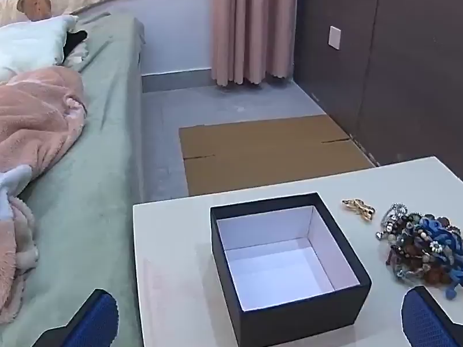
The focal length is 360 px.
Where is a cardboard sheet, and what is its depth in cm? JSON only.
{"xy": [278, 151], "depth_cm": 136.6}
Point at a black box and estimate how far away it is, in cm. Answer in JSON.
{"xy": [291, 276], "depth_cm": 33.3}
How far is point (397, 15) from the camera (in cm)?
100.4
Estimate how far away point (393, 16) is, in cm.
102.1
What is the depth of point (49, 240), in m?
0.350
